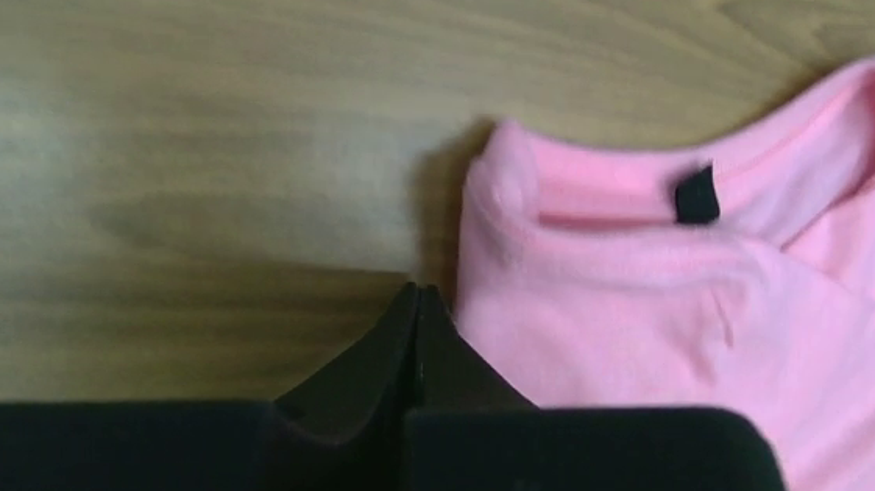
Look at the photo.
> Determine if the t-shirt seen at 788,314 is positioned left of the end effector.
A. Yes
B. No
B
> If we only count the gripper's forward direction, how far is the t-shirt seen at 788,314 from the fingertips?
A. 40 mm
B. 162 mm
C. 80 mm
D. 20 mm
D
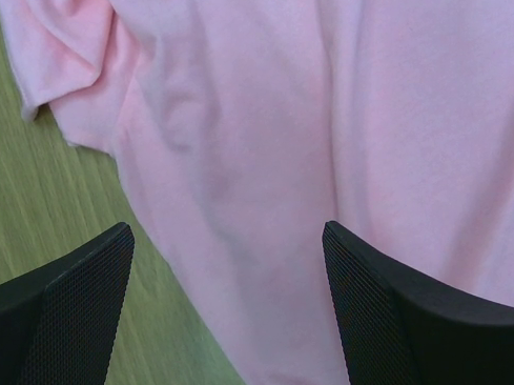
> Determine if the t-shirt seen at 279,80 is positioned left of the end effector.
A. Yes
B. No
B
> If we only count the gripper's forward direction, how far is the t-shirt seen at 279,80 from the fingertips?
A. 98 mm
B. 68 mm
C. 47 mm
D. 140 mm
A
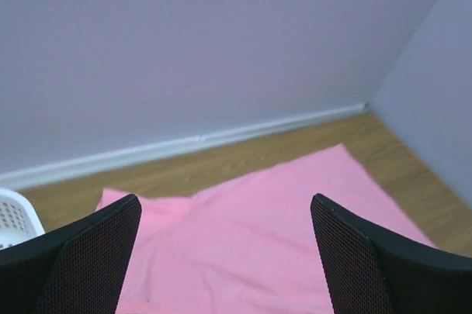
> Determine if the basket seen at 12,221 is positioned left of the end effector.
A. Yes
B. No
A
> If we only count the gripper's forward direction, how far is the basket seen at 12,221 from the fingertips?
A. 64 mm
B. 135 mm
B
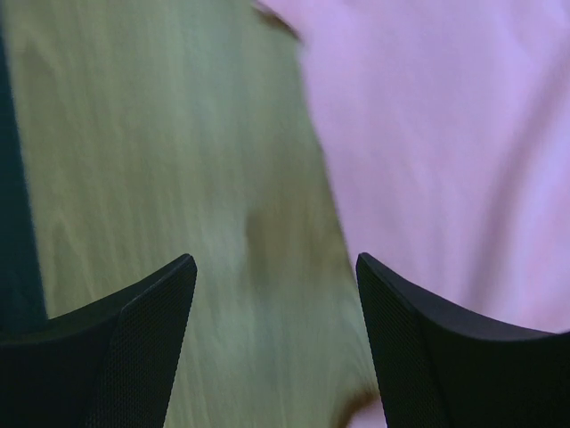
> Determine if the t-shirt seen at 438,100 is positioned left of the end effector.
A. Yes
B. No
B
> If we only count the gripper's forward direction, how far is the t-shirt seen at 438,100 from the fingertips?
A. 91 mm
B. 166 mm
A
